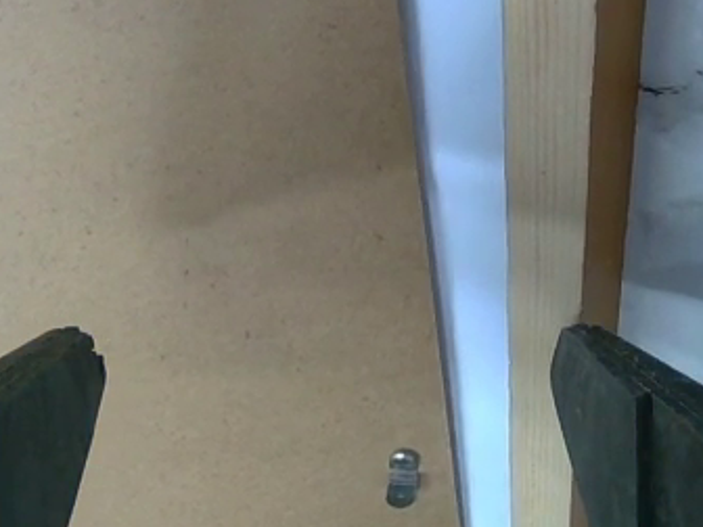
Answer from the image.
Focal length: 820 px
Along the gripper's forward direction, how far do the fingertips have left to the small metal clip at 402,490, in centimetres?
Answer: 1.2 centimetres
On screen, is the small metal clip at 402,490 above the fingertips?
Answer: no
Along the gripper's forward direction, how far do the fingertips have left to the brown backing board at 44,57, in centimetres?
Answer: 5.6 centimetres
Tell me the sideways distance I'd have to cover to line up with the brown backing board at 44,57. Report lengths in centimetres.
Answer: left 5.8 centimetres
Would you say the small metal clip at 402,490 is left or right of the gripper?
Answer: right
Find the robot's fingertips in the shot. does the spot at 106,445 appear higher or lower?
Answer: lower
